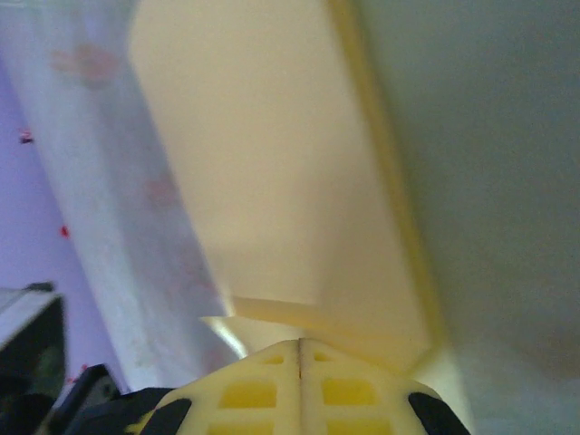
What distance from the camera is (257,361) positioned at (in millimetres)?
78

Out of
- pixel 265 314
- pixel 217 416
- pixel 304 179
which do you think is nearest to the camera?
pixel 217 416

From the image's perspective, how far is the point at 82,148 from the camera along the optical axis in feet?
0.900

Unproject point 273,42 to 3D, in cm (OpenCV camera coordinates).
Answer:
(-0.4, -4.0, 8.0)

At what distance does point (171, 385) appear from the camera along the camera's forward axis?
0.999ft

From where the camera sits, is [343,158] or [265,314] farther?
[265,314]

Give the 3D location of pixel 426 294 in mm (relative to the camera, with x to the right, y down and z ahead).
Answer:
(27, 15, 70)

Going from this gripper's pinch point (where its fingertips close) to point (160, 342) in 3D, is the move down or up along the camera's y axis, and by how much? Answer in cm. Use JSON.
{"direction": "down", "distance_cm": 6.2}

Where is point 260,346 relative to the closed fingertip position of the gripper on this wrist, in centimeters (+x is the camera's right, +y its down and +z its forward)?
(-1.4, 1.3, 4.4)

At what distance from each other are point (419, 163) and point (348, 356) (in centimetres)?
4.5

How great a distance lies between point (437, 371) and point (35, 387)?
0.409 feet

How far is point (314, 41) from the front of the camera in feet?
0.233

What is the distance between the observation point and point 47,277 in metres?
0.604

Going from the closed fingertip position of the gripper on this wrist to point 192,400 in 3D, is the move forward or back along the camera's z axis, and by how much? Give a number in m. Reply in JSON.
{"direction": "back", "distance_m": 0.029}

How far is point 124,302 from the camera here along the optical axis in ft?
1.166

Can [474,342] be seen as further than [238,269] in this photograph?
No

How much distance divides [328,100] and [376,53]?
1.4cm

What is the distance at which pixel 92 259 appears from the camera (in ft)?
1.427

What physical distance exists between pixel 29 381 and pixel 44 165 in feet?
1.703

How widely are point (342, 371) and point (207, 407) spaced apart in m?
0.027

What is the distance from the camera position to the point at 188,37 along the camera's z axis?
4.19 inches

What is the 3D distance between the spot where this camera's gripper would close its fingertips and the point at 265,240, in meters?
0.035

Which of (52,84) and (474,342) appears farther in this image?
(52,84)

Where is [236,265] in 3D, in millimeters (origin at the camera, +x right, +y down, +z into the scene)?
(-20, 17, 130)

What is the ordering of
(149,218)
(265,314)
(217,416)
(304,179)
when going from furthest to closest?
(149,218) > (265,314) > (304,179) > (217,416)

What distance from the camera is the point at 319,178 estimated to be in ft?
0.271
